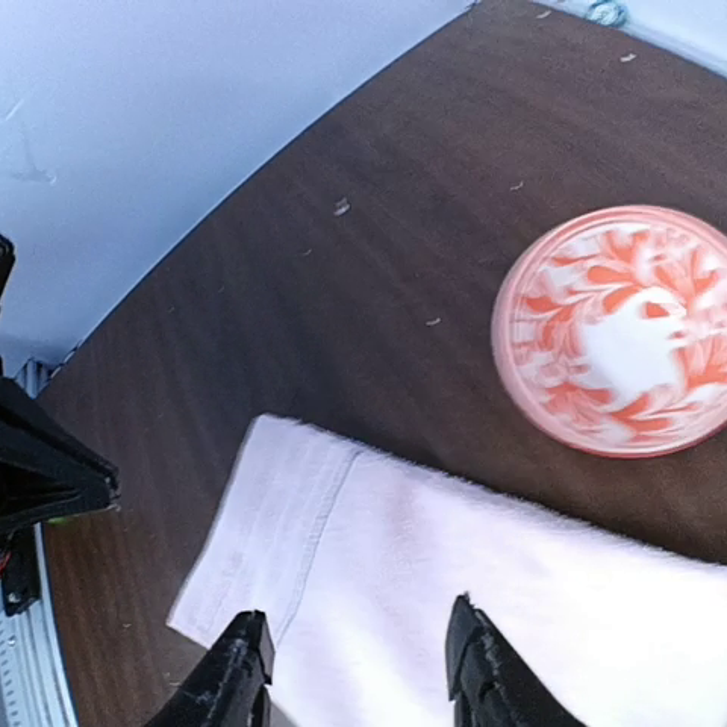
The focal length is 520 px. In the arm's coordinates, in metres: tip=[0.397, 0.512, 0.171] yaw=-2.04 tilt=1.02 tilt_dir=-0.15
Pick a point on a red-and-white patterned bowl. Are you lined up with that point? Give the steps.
Red-and-white patterned bowl: pixel (633, 332)
Spot straight below the gripper: (511, 624)
Offset right in the picture ≈ 0.082 m
Offset up in the picture ≈ 0.122 m
Picture right, in the arm's axes = (cos(yaw), sin(yaw)) = (cos(-2.04), sin(-2.04)) = (-0.452, -0.892)
Picture up, in the arm's axes = (-sin(yaw), cos(yaw)) = (0.892, -0.452)
Move = offset right × picture right + offset up × picture up = 0.082 × (-0.452, -0.892) + 0.122 × (0.892, -0.452) = (0.072, -0.128) m
New position = tip + move = (0.397, 0.512) + (0.072, -0.128) = (0.469, 0.384) m
Length of the move = √(0.072² + (-0.128)²) = 0.147 m
Lined up (within 0.02 m)? 0.147 ≥ 0.02, so no
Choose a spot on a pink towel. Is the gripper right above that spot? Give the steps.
Pink towel: pixel (353, 544)
Spot straight below the gripper: (511, 624)
Offset right in the picture ≈ -0.079 m
Offset up in the picture ≈ 0.048 m
Picture right, in the arm's axes = (cos(yaw), sin(yaw)) = (cos(-2.04), sin(-2.04)) = (-0.452, -0.892)
Picture up, in the arm's axes = (-sin(yaw), cos(yaw)) = (0.892, -0.452)
Move = offset right × picture right + offset up × picture up = -0.079 × (-0.452, -0.892) + 0.048 × (0.892, -0.452) = (0.079, 0.049) m
New position = tip + move = (0.397, 0.512) + (0.079, 0.049) = (0.476, 0.561) m
Length of the move = √(0.079² + 0.049²) = 0.093 m
Lined up (within 0.02 m)? 0.093 ≥ 0.02, so no
